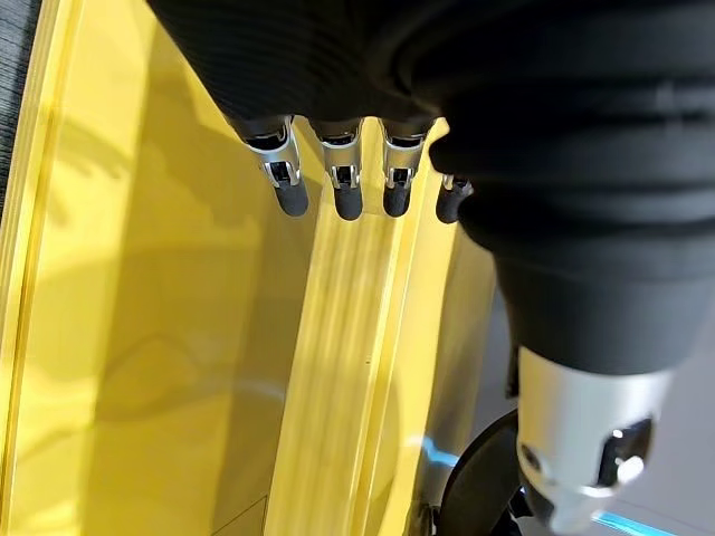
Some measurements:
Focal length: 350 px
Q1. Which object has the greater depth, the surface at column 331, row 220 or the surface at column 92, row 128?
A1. surface at column 92, row 128

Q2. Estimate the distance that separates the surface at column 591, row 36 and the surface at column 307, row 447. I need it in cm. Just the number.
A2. 14.5

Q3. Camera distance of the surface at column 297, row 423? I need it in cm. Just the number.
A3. 14.2

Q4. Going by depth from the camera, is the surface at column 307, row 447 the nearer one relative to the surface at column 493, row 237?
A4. no

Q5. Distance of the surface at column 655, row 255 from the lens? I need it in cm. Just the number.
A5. 4.7

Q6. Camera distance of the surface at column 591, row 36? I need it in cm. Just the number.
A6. 3.8

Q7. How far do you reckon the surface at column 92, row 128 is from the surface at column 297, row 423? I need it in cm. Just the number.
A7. 22.3

